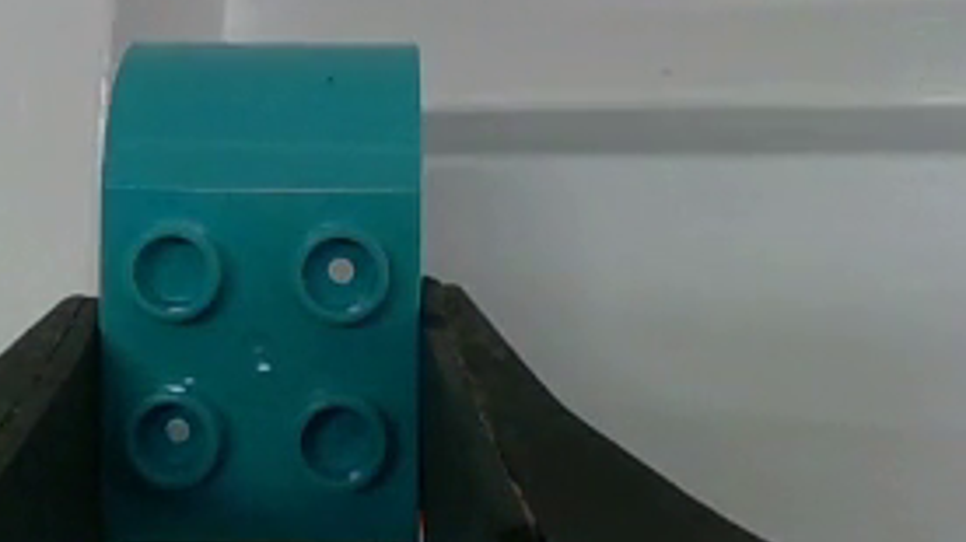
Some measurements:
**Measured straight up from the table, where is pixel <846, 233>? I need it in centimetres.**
0.0

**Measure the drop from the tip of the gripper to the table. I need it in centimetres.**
8.0

